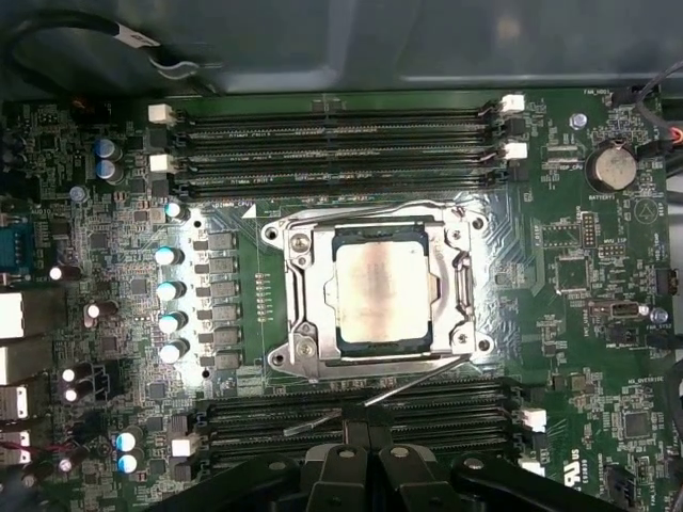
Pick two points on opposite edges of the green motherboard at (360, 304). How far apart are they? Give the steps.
Actual size ~ 28.3 cm
Edge pixels: (68, 310), (672, 298)
Size in the image = sqrt((672 - 68)**2 + (310 - 298)**2) = 604 px
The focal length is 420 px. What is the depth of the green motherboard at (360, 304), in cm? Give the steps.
Depth = focal length * actual size / size in the image = 420 * 28.3 / 604 = 19.7 cm
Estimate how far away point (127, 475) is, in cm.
18.5
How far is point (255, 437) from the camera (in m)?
0.19
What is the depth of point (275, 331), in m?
0.19
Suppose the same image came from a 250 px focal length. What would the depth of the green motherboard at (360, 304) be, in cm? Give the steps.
Depth = focal length * actual size / size in the image = 250 * 28.3 / 604 = 11.7 cm
